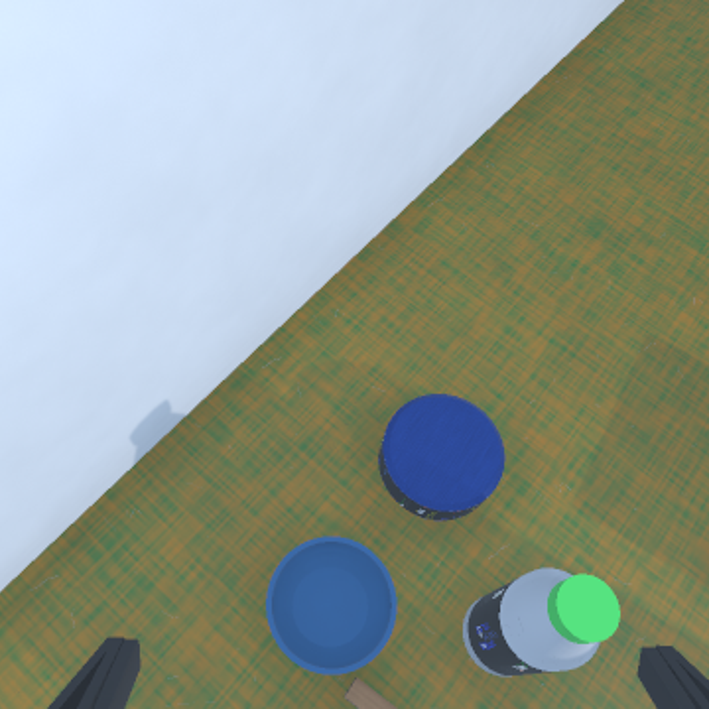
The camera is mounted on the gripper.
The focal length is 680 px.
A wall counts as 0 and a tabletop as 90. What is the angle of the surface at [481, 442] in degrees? 90 degrees
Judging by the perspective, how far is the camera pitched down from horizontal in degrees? 63 degrees
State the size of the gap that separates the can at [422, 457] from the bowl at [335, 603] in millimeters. 42 mm
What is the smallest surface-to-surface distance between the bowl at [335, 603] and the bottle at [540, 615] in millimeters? 47 mm
